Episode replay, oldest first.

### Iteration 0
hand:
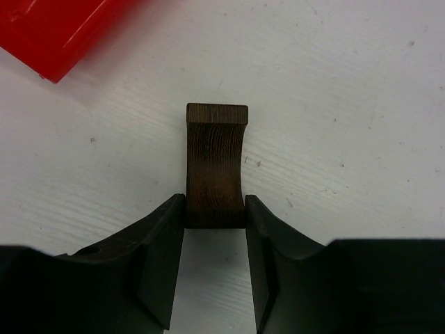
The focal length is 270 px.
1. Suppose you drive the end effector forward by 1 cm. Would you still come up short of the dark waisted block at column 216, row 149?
Yes.

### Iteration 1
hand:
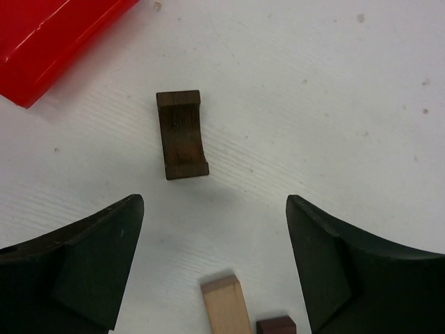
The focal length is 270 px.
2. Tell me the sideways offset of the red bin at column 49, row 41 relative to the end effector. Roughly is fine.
Roughly 10 cm left.
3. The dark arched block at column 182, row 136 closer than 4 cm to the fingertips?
No.

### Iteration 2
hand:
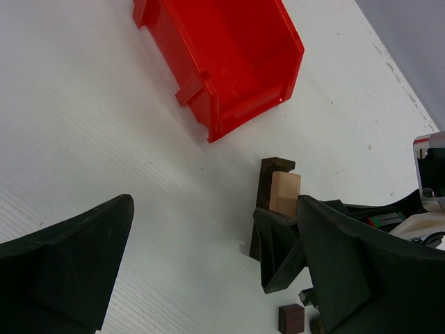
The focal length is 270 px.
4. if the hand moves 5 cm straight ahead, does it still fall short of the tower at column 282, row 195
Yes.

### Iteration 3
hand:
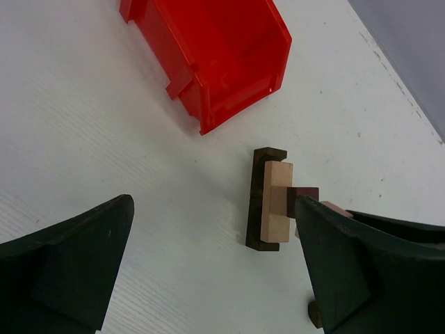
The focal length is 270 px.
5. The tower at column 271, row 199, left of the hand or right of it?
For the tower at column 271, row 199, it's right.

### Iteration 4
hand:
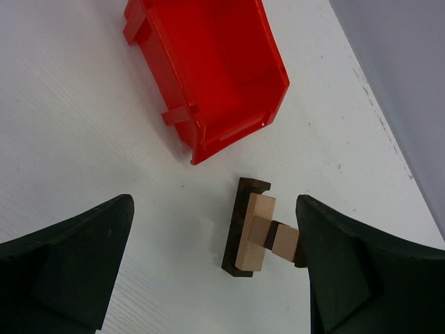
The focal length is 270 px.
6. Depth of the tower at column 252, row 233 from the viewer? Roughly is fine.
Estimated at 32 cm.
